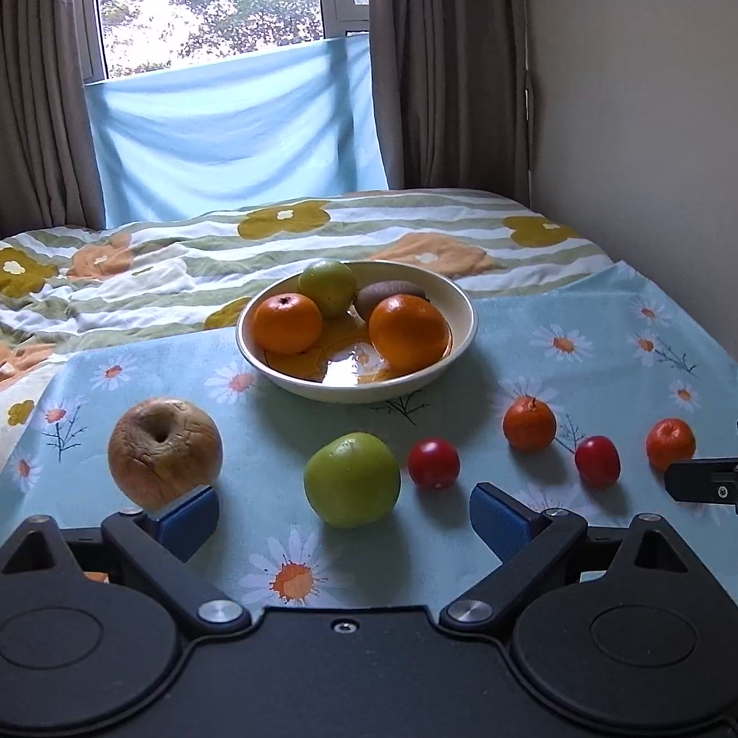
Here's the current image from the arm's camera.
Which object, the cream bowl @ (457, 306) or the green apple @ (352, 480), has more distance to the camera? The cream bowl
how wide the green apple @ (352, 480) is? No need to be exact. 0.05 metres
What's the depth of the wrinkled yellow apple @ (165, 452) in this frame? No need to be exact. 0.22 metres
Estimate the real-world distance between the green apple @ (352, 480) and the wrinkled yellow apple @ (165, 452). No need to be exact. 0.11 metres
